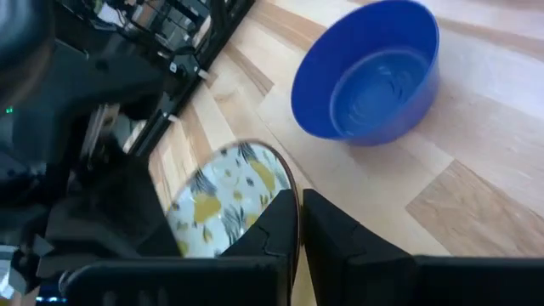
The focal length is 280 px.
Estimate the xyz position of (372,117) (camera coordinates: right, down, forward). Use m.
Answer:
(0.086, -0.033, 0.240)

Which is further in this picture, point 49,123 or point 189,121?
point 189,121

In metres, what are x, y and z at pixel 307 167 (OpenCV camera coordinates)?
(0.033, 0.012, 0.271)

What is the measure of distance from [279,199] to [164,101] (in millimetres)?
538

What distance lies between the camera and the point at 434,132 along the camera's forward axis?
0.200 meters

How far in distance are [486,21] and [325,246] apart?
9.07 inches

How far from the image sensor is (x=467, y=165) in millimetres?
177

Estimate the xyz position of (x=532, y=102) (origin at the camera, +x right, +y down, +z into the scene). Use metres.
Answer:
(0.158, -0.033, 0.166)

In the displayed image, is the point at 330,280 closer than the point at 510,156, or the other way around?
the point at 330,280

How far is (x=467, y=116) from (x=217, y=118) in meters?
0.338

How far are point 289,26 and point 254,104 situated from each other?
12.4 centimetres

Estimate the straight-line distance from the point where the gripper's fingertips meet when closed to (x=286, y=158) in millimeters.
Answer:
188

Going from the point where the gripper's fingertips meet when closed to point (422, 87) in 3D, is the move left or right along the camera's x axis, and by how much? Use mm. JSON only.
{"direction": "right", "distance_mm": 81}

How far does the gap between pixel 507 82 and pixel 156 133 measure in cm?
56.5

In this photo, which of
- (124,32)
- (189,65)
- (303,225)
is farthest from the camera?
(189,65)

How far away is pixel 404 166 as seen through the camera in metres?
0.206

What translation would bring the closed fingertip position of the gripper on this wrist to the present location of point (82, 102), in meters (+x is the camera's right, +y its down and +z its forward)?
(-0.102, -0.045, 0.021)

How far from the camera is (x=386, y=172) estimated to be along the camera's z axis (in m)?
0.214

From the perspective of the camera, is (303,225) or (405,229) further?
(405,229)

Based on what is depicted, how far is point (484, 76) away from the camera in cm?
18.9

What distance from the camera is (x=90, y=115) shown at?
0.455 ft

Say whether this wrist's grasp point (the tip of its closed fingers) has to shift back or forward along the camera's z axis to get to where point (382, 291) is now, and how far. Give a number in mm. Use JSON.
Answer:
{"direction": "back", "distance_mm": 65}

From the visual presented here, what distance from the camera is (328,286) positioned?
72mm

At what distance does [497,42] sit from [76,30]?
20.71 inches

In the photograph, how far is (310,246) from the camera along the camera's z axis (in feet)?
0.288

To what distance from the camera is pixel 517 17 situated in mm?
189

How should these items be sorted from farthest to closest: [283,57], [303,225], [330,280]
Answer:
[283,57]
[303,225]
[330,280]
